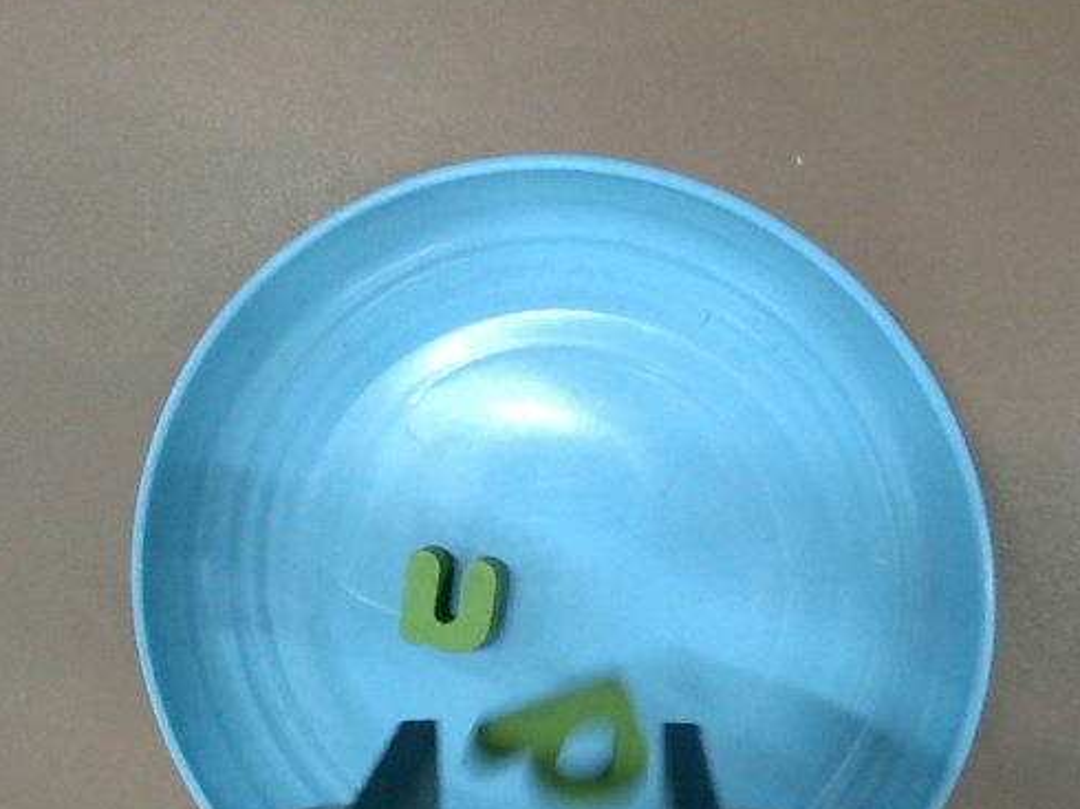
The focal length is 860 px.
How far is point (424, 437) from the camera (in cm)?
21.6
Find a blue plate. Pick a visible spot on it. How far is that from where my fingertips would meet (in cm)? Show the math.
Where the fingertips would meet: at (546, 799), depth ≈ 16.4 cm
Blue plate: at (585, 373), depth ≈ 21.0 cm
Ahead = object depth - fingertip depth = 21.0 - 16.4 = 4.6 cm
Right of the fingertips ≈ 0.7 cm
Down from the fingertips ≈ -8.8 cm
Total distance = √(ahead² + right² + down²) = √(4.6² + 0.7² + (-8.8)²) = 10.0 cm
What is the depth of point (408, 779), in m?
0.137
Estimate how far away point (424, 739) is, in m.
0.151
